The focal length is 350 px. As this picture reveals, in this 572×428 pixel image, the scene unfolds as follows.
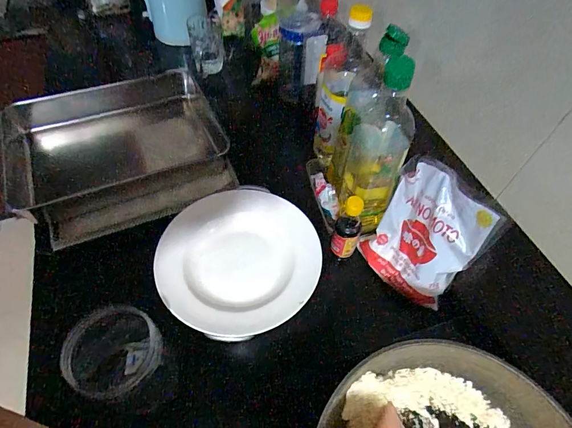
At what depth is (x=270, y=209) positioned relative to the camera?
531 mm

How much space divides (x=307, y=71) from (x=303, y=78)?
2.6 cm

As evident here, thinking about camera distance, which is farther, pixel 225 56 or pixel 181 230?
pixel 225 56

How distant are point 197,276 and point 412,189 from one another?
329 mm

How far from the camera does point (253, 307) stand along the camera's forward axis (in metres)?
0.443

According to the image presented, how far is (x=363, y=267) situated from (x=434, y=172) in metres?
0.196

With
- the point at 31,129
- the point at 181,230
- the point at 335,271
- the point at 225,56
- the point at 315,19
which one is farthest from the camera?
the point at 225,56

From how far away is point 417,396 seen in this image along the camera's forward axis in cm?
35.8

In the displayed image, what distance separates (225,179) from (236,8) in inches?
24.62

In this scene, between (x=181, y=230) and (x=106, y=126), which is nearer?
(x=181, y=230)

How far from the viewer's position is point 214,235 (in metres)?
0.516

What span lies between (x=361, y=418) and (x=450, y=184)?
30.2 cm

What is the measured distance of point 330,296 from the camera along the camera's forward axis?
0.598 meters

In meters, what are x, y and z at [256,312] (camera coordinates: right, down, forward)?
(-0.037, 0.120, 0.433)

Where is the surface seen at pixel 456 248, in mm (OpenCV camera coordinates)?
(228, 46, 472)

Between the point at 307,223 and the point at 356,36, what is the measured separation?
0.973 ft

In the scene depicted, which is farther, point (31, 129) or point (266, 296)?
point (31, 129)

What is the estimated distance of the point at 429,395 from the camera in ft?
1.177

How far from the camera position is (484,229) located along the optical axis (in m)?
0.428

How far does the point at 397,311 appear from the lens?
57.6cm

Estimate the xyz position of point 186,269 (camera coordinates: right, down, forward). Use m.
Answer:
(-0.136, 0.076, 0.483)

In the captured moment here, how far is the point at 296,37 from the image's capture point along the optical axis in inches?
28.63

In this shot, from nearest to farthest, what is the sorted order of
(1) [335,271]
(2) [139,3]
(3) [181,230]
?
(3) [181,230]
(1) [335,271]
(2) [139,3]
